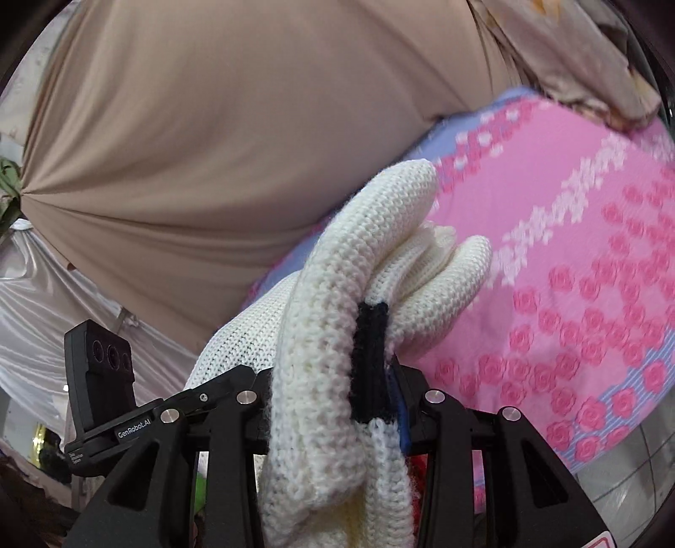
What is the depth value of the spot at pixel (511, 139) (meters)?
0.388
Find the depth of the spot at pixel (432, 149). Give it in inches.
22.3
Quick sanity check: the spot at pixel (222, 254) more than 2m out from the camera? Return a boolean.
False
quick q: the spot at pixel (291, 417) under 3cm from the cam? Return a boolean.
False
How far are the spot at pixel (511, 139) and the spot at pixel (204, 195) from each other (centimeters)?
75.7
